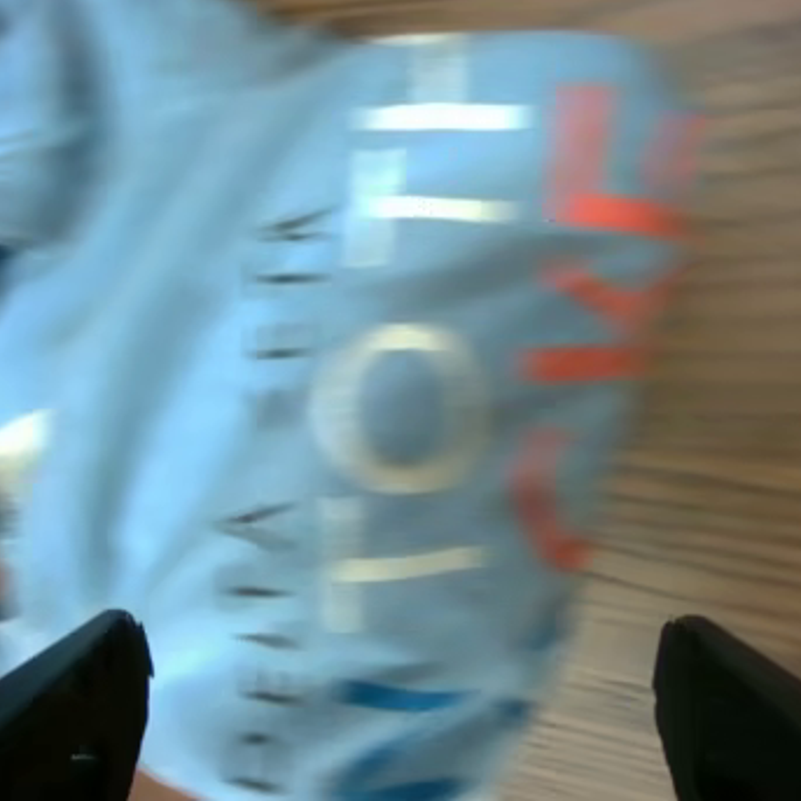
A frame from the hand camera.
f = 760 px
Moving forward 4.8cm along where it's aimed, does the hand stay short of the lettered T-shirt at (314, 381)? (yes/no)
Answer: Yes
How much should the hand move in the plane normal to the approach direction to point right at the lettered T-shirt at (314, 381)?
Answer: 1.9cm to the left and 0.1cm up
